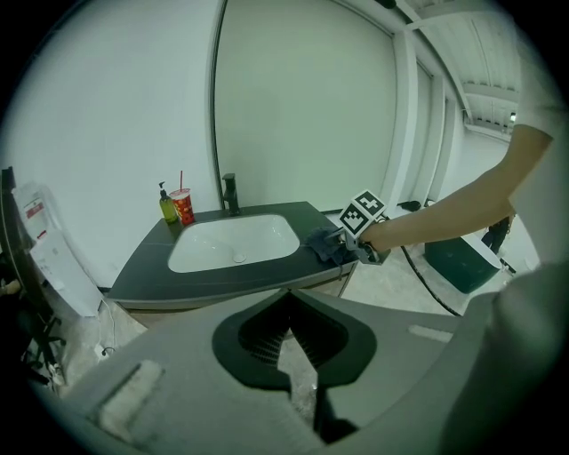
[request] Give me the depth of pixel (261, 102). (in metres) Digits only.
[reply] 0.611
[request] How far back from the lens is pixel (177, 283) (metres)? Digits only.
[reply] 0.268
[request] Pixel (203, 192) or pixel (393, 275): which one is nearer the camera?
[reply] pixel (203, 192)
[request] checking depth order, pixel (276, 152) or pixel (386, 181) nearer the camera?
[reply] pixel (276, 152)
